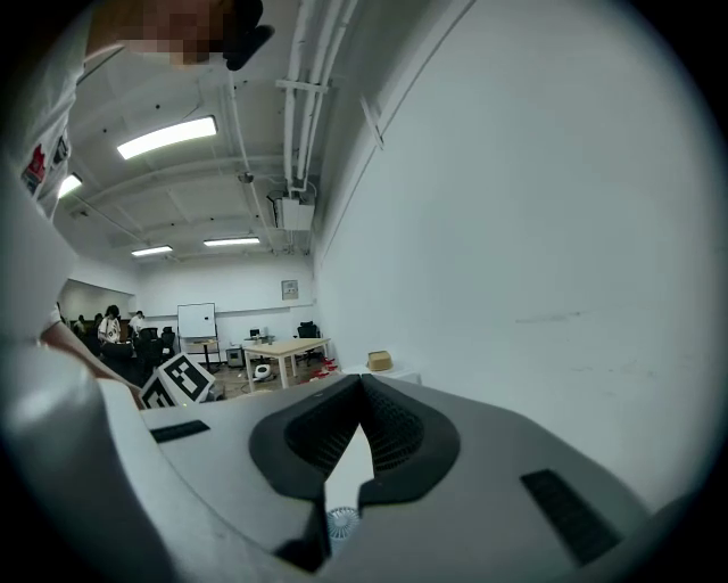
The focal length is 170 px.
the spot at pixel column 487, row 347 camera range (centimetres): 44
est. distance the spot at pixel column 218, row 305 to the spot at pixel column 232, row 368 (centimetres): 172
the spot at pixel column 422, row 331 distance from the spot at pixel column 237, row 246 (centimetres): 521
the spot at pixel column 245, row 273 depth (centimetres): 430
